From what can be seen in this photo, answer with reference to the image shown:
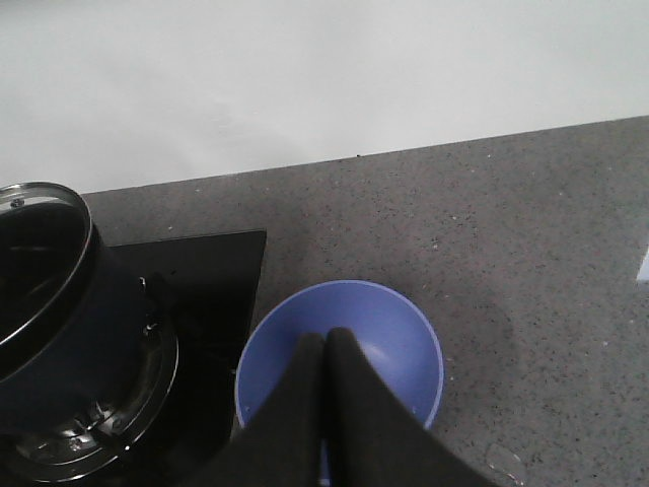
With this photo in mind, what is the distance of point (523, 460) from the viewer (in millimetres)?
349

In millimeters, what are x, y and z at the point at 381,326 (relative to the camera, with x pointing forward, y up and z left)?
(412, -77, -44)

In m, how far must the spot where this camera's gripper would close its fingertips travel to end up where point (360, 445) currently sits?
0.048

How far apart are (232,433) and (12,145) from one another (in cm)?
45.4

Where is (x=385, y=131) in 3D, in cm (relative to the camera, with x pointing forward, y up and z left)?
(56.3, 11.5, -6.5)

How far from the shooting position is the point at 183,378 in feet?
1.487

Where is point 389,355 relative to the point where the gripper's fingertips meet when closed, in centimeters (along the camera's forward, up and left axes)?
(29.3, -6.9, -5.0)

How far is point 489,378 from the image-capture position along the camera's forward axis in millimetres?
390

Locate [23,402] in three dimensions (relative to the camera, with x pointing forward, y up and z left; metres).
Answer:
(0.337, -0.114, 0.205)

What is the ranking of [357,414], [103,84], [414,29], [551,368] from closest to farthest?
[357,414], [551,368], [414,29], [103,84]

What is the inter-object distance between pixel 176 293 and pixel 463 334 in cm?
29.0

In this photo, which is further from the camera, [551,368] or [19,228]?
[19,228]

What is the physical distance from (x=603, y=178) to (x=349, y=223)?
253 millimetres

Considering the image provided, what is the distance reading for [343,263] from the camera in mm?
499

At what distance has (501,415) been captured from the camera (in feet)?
1.217

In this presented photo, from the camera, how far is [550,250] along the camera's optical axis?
0.452 metres

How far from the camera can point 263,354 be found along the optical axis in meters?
0.385

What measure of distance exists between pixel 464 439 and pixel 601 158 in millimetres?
316

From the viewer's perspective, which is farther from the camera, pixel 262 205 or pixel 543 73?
pixel 262 205

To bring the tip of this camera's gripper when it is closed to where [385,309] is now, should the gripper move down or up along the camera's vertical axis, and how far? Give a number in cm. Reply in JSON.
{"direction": "down", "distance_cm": 3.0}

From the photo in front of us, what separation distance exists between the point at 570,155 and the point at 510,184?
0.070 m

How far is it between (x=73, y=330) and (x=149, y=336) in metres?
0.144

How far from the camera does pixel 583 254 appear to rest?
441 millimetres

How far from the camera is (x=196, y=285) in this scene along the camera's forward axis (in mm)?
520

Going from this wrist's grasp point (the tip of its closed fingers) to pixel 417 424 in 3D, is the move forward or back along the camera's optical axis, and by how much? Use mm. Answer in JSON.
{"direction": "back", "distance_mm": 42}

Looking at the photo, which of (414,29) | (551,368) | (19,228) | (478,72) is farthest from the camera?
(478,72)

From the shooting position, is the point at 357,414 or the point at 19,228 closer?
the point at 357,414
